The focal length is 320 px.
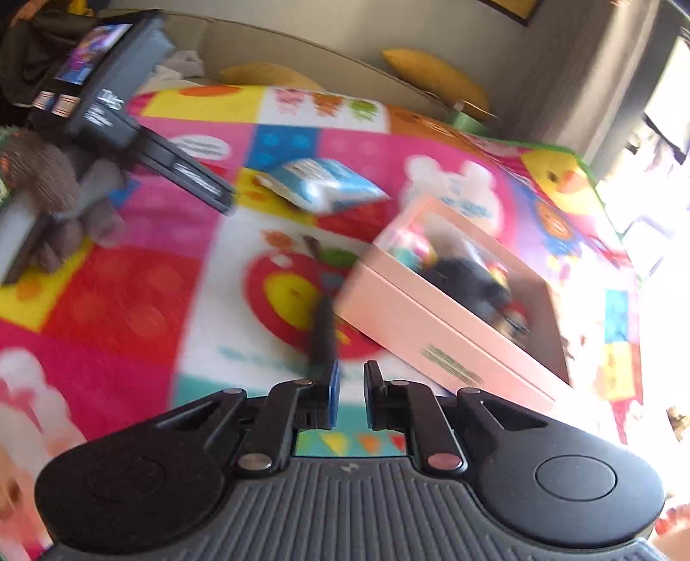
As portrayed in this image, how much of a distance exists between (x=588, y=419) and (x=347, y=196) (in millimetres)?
435

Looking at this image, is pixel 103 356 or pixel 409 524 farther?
pixel 103 356

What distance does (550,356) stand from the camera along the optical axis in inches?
10.34

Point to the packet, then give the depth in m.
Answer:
(324, 186), 0.324 m

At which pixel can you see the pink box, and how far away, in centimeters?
(453, 319), 21.5 centimeters

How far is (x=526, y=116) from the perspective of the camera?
71.0cm

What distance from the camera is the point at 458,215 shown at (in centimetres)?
36.3

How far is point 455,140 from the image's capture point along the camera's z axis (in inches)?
18.37

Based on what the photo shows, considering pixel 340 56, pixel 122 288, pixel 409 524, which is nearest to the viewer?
pixel 409 524

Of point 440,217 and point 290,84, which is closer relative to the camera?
point 440,217

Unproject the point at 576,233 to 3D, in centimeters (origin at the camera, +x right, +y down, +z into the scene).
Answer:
(38.5, -10.1, 44.4)

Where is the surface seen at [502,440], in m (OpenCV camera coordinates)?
(0.034, 0.034, 0.062)

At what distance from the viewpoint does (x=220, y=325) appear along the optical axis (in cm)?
19.5

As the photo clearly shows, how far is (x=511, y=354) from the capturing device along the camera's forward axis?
0.686ft

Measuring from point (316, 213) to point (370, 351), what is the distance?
0.187 metres

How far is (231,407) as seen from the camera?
7.9 centimetres

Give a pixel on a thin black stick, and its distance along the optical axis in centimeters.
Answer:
[324,332], 21.9 centimeters

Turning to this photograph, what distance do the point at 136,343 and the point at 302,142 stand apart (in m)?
0.357

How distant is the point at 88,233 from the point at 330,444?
0.720ft

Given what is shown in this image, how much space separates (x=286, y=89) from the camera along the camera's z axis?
44.2 cm
